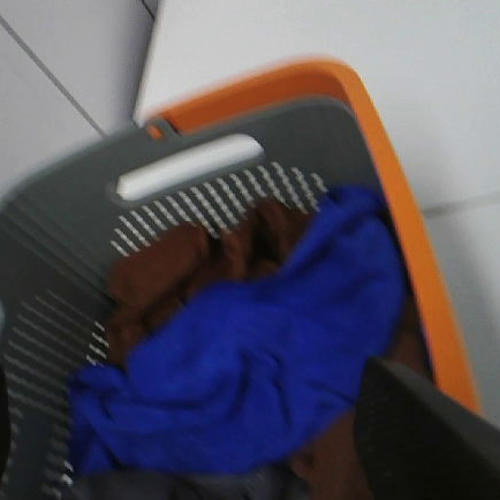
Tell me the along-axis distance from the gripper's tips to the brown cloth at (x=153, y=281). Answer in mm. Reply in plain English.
Along where the gripper points, the separation between its tips and the brown cloth at (x=153, y=281) is 296 millimetres.
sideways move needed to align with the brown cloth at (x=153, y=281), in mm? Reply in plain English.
The lateral move that lines the hand up with the brown cloth at (x=153, y=281) is 16 millimetres left.
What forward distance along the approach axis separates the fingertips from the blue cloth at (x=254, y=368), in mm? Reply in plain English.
The forward offset of the blue cloth at (x=254, y=368) from the gripper's fingertips along the gripper's pointing direction is 226 millimetres.
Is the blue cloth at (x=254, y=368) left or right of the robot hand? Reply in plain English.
To grasp the blue cloth at (x=254, y=368), the jaws have to slide right.
